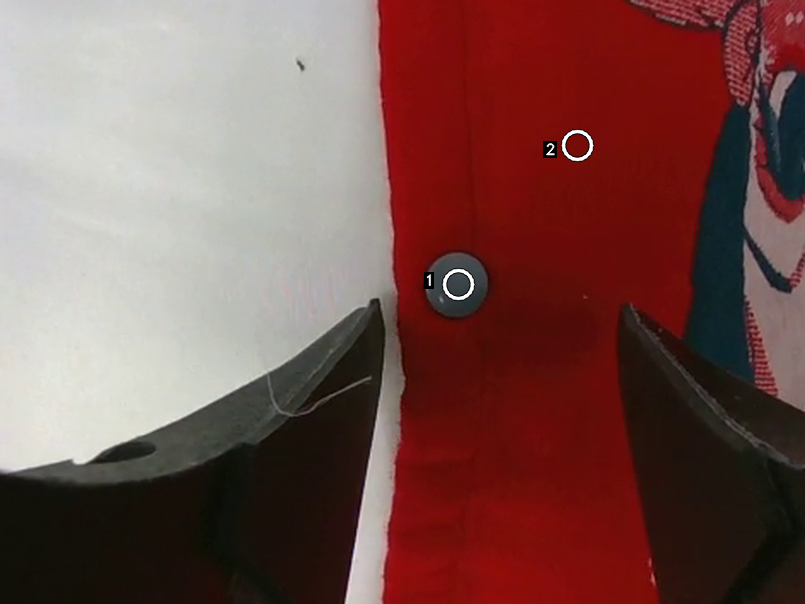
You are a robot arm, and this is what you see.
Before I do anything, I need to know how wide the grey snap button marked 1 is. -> 0.6 inches.
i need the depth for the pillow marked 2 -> 6.4 inches.
